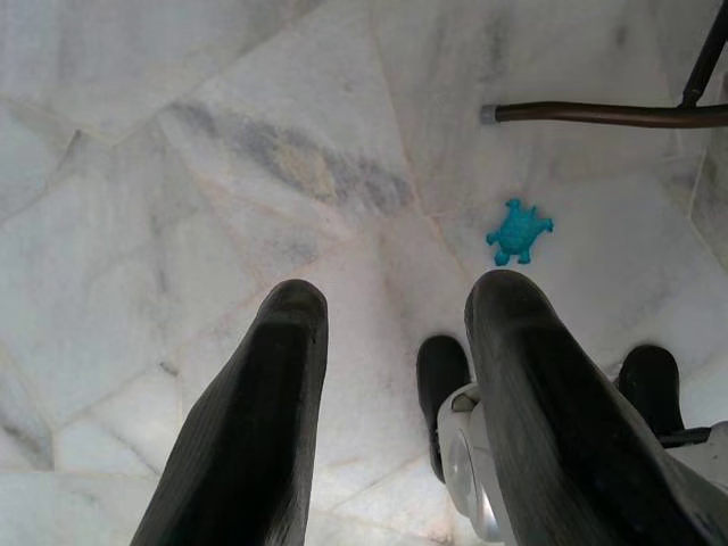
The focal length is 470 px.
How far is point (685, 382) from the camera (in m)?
0.599
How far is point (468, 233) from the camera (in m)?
0.619
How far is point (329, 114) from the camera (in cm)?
64.6
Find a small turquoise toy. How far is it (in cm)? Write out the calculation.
Pixel: (519, 230)
Endpoints: (496, 263), (536, 207)
Size in the image = √((536 − 496)² + (263 − 207)²) = 69 px
True size ≈ 9.0 cm
Distance from the camera = focal length × true size / size in the image = 470 × 9.0 / 69 = 61.3 cm
